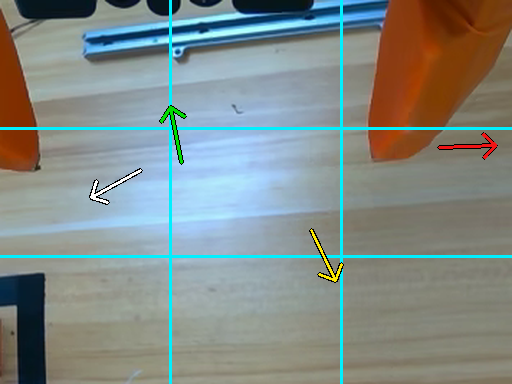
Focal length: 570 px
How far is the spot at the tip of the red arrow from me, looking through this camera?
34.4 cm

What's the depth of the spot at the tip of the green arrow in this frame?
37.3 cm

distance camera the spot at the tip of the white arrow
37.4 cm

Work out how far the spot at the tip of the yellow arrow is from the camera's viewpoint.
34.8 cm

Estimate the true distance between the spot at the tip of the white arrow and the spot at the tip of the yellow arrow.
16.8 cm

